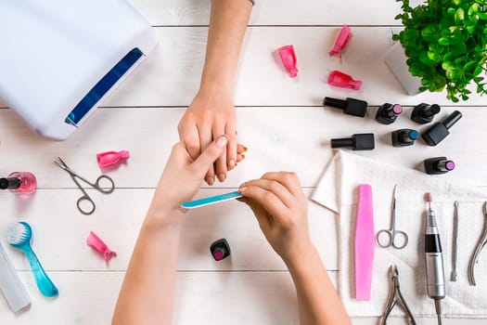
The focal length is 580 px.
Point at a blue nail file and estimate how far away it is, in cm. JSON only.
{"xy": [211, 200], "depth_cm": 77.2}
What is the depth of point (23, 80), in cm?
85.8
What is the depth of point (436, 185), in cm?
93.3
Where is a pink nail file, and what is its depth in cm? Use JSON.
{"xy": [364, 242], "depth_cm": 92.0}
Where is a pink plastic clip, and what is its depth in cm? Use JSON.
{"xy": [111, 158], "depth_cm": 93.3}
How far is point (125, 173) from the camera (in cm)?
94.7
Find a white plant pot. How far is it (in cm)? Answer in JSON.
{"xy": [402, 69], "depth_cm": 92.3}
